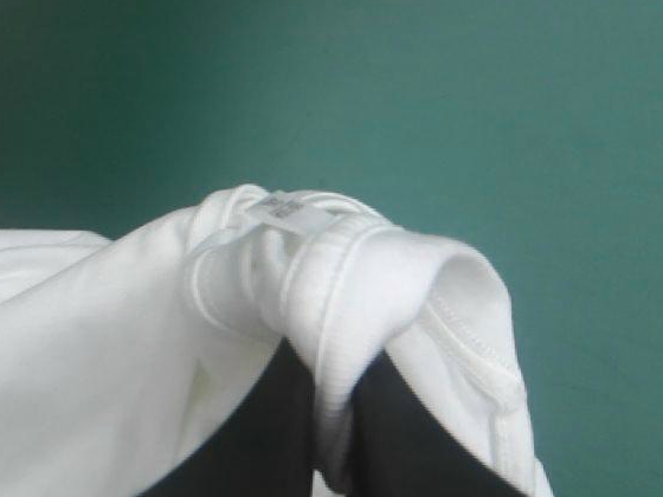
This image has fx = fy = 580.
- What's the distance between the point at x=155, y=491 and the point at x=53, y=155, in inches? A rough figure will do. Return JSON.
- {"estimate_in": 8}
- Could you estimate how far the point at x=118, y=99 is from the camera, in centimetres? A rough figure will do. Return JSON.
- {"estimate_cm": 24}
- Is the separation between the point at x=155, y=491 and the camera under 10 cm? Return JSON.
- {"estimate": true}
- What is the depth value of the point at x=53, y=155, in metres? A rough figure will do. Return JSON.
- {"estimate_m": 0.23}
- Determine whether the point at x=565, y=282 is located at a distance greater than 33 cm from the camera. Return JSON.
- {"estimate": false}
